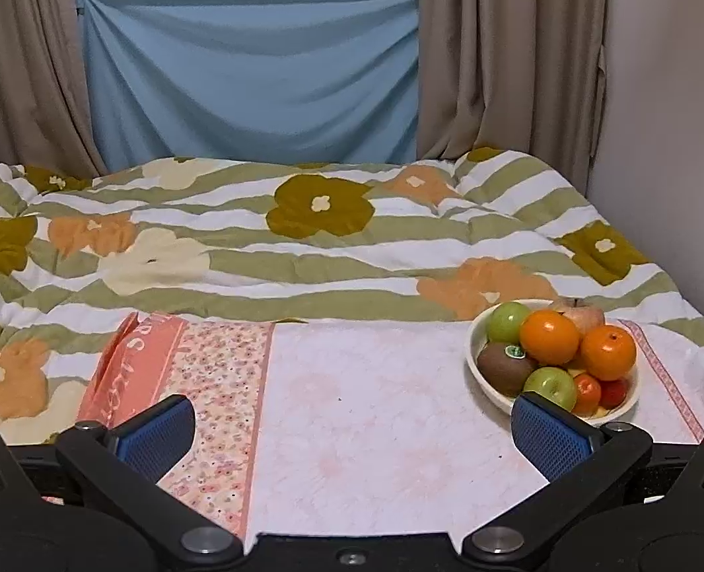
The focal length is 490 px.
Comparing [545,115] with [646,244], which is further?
[545,115]

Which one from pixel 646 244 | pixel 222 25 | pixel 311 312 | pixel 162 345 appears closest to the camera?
pixel 162 345

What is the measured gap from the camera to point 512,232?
42.42 inches

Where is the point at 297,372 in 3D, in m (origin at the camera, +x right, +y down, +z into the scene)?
(-0.057, 0.091, 0.513)

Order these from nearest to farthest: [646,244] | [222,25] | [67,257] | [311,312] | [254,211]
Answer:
[311,312] < [67,257] < [254,211] < [646,244] < [222,25]

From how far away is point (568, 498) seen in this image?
0.234 ft

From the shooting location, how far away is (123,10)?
134.1cm

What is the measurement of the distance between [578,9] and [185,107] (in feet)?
4.475

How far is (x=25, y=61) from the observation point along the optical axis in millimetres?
1232

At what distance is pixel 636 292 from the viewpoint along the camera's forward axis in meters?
0.894

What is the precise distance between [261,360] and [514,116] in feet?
4.028

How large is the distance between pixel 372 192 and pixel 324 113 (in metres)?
0.597

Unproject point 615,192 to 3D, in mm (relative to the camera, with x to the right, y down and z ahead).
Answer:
(869, -309, 1443)

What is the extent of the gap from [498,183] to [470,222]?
0.948 ft

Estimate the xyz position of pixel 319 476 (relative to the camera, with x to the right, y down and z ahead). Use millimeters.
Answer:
(-28, 164, 402)

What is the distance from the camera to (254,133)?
5.343ft

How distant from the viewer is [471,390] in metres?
0.489

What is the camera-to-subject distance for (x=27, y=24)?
113.4cm

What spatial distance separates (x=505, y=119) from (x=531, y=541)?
4.957 feet

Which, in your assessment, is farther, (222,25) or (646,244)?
(222,25)

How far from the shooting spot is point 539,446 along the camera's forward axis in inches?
4.68

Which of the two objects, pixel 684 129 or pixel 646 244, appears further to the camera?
pixel 646 244

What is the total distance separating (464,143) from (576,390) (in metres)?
1.163
